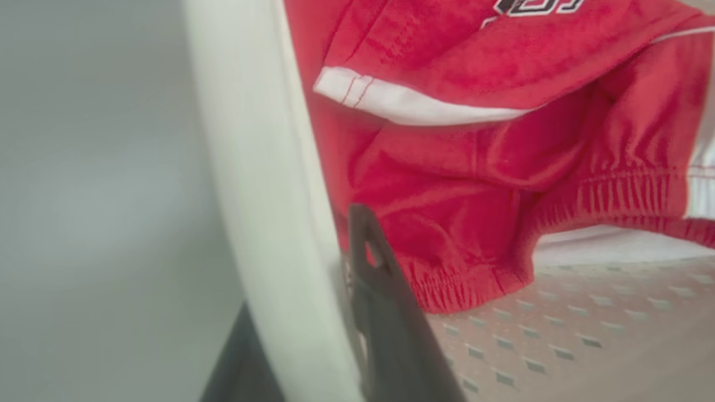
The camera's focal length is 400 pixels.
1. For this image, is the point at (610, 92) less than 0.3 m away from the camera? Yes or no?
yes
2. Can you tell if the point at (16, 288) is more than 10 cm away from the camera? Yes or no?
yes
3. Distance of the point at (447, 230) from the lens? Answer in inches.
7.5
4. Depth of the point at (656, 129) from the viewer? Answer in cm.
14.9
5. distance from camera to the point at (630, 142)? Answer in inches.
5.9
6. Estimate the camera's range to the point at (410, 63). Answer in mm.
169
